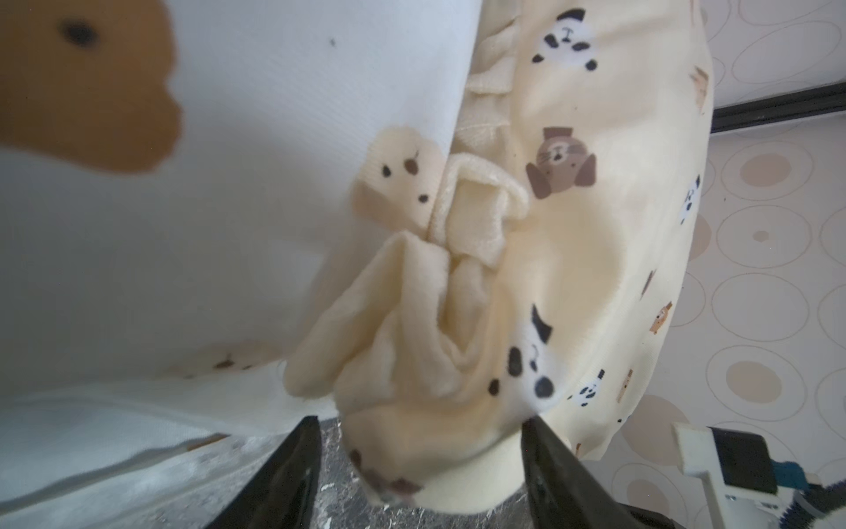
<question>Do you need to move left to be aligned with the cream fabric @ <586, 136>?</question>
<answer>no</answer>
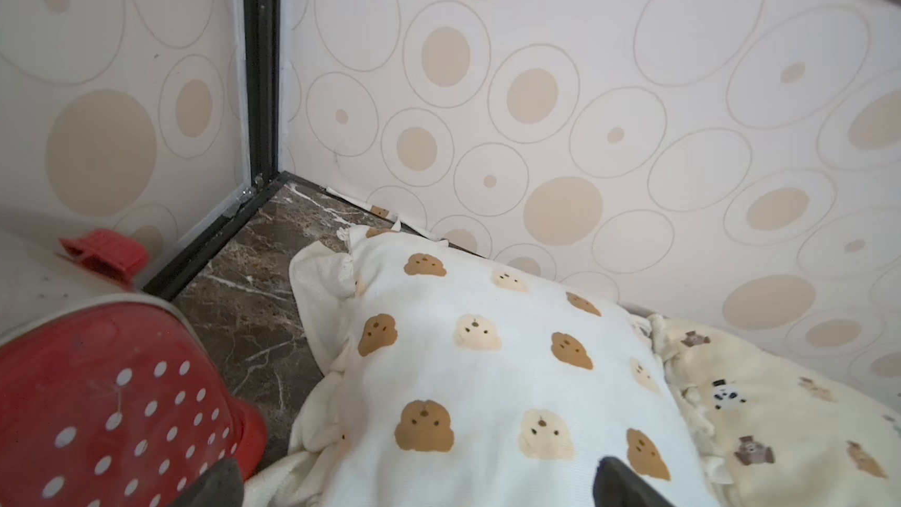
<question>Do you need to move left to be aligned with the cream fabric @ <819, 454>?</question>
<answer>no</answer>
